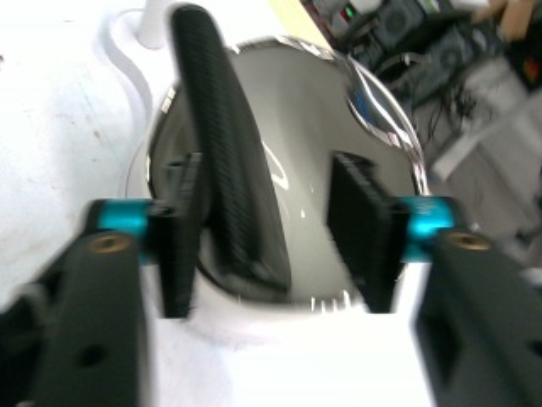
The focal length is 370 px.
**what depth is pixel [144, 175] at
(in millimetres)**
~153 mm.

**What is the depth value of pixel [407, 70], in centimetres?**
~150.5 cm.

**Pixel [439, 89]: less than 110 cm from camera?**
No.

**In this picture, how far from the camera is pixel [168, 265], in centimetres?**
~8.2 cm.

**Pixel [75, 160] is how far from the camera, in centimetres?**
~20.9 cm.

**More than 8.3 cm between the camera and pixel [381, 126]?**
Yes.

